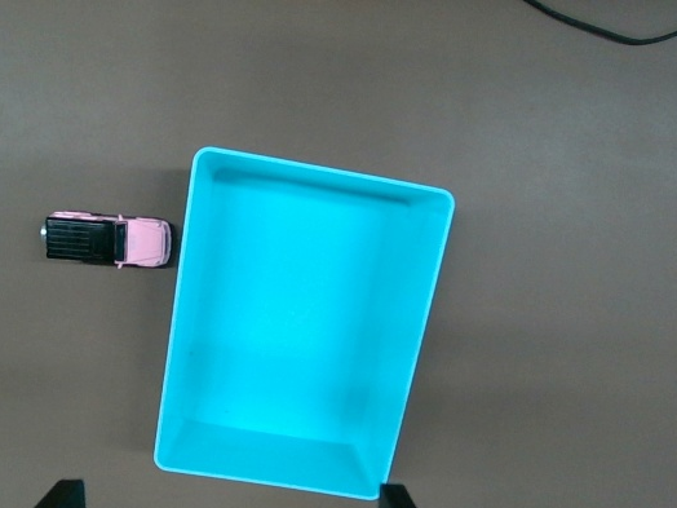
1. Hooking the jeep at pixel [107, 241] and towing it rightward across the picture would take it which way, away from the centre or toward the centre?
Toward the centre.
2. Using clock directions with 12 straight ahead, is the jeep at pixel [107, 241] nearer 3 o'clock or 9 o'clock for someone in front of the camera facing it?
3 o'clock.
